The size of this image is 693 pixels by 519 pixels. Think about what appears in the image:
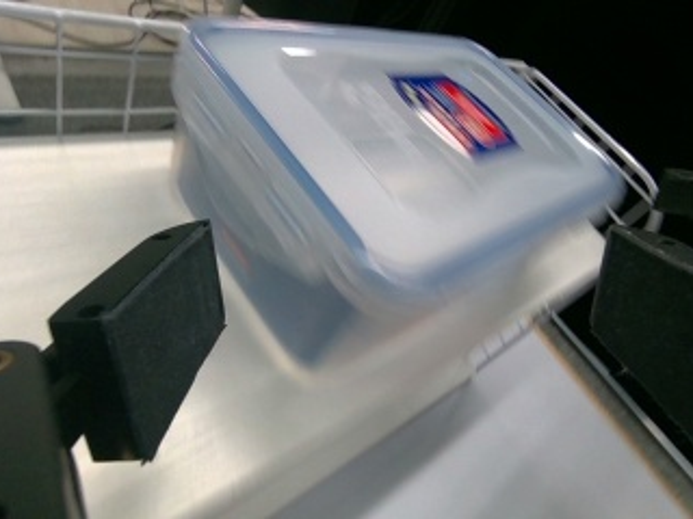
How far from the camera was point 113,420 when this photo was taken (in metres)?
0.075

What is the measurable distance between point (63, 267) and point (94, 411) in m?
0.327

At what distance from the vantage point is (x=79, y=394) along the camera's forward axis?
7.2cm

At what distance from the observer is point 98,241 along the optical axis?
0.378 m

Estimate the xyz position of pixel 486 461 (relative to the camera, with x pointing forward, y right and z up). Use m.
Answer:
(0.406, 0.124, -0.179)

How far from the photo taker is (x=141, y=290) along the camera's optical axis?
7.6cm

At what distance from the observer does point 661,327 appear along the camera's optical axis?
0.081m

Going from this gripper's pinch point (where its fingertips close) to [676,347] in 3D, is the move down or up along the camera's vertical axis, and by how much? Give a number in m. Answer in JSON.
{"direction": "down", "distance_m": 0.020}

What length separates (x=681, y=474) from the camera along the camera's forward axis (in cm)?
48.1

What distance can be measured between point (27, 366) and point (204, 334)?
3.5 centimetres

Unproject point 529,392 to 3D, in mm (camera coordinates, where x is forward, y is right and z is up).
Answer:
(479, 192, -139)

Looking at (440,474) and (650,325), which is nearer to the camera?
(650,325)

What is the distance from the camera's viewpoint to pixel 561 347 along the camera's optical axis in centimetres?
53.7

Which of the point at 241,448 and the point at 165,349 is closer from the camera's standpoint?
the point at 165,349

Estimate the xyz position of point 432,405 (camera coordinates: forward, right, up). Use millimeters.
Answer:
(422, 78, -133)

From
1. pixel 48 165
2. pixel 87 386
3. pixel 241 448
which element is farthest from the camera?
pixel 48 165

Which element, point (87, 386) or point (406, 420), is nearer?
point (87, 386)

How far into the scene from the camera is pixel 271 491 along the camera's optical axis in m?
0.324

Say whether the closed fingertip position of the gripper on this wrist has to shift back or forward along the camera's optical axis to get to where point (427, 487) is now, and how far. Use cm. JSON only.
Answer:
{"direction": "forward", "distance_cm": 26.5}

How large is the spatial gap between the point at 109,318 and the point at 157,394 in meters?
0.019

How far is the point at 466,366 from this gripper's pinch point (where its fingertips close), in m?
0.382

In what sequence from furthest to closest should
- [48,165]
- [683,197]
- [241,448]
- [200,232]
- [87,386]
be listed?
[48,165], [241,448], [683,197], [200,232], [87,386]

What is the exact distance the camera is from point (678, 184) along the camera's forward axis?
0.251 meters

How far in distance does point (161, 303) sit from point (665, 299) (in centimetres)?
8.8

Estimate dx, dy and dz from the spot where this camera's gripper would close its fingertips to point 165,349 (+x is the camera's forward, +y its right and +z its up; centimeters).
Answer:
(-2.3, -4.3, -2.0)

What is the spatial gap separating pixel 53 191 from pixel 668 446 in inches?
25.94
